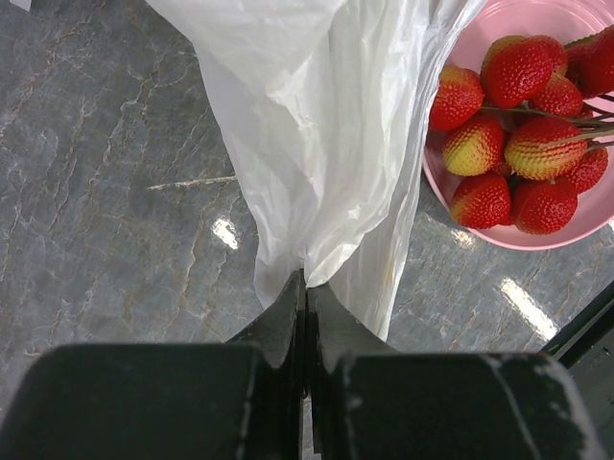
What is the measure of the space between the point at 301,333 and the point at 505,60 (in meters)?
0.198

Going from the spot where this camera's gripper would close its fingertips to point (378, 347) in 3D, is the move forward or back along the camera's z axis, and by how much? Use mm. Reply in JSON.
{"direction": "back", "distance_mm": 71}

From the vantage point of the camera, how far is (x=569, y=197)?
22.4cm

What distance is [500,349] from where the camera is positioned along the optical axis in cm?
32.8

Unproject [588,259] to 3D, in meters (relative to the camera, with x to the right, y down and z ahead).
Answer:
(0.239, 0.024, 0.321)

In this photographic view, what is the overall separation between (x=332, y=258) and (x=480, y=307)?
236 mm

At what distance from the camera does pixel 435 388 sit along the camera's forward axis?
3.2cm

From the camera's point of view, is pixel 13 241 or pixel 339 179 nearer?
pixel 339 179

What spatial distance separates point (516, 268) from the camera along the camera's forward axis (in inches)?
12.34

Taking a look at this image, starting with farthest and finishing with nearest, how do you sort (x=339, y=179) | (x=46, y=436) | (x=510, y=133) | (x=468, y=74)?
(x=510, y=133), (x=468, y=74), (x=339, y=179), (x=46, y=436)

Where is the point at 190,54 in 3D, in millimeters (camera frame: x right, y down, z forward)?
(-81, -117, 247)

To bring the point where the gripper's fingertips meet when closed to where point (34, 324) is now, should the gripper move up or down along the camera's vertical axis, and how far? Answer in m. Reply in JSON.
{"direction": "down", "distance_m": 0.049}

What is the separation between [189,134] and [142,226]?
7.3cm

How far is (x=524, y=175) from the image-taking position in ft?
0.730

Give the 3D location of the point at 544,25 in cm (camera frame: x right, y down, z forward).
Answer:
(16.7, -14.8, 26.7)

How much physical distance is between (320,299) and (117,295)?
0.217 meters

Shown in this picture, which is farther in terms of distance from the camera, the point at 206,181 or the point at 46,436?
the point at 206,181

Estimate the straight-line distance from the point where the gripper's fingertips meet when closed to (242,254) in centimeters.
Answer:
13.9

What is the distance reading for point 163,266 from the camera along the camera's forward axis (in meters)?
0.273

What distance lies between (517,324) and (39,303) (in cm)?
37.9

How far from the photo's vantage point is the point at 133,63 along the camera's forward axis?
24.3cm

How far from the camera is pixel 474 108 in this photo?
0.213 m

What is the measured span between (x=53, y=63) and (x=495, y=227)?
1.064 ft

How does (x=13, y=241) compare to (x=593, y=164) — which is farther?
(x=13, y=241)

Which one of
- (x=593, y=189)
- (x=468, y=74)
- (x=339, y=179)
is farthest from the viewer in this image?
(x=593, y=189)

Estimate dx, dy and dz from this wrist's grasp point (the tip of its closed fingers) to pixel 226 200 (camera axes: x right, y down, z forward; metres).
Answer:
(-0.060, -0.041, 0.120)

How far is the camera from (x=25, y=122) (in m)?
0.242
